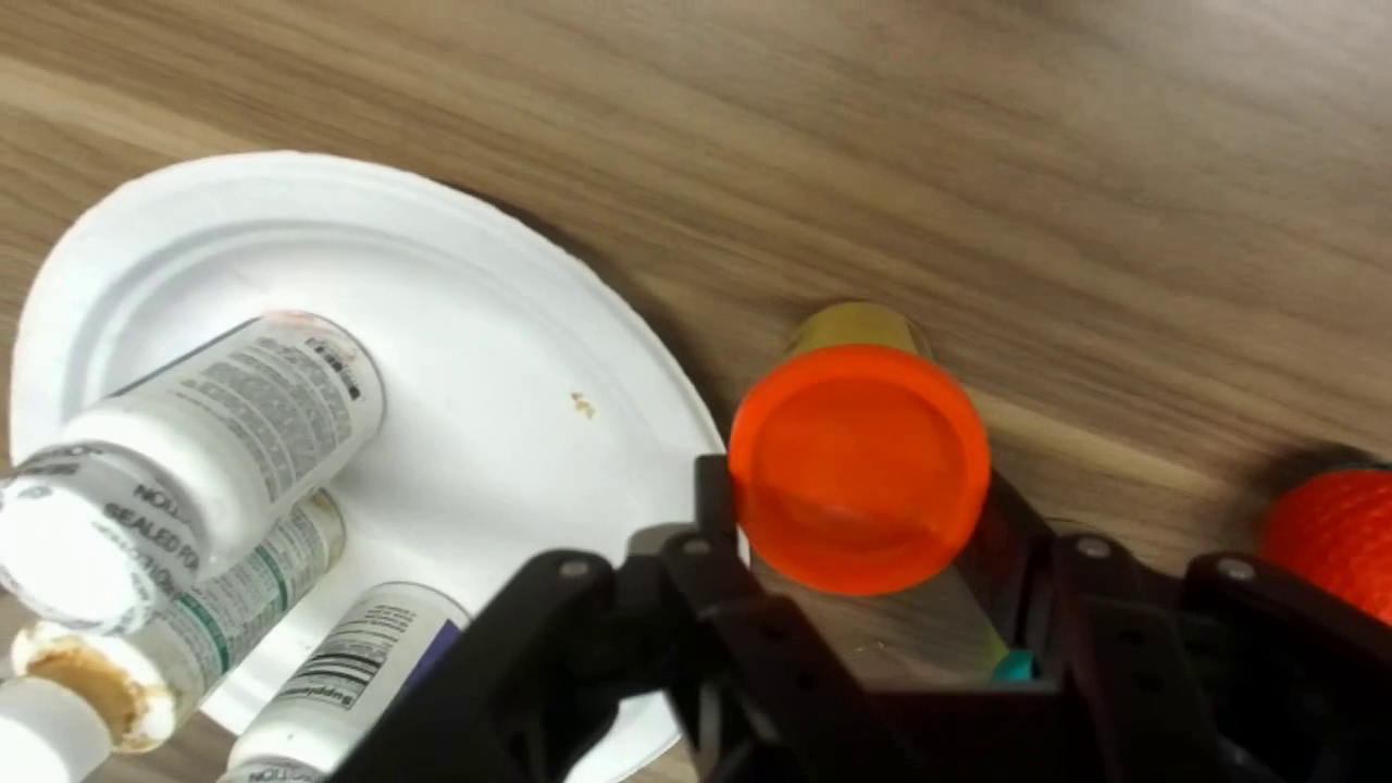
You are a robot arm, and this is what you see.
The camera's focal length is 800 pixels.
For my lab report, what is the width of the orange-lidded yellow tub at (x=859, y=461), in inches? 2.0in
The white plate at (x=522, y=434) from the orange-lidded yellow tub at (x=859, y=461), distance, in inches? 4.3in
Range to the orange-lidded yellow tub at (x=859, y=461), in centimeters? 15.7cm
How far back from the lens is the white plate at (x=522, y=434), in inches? 9.0in
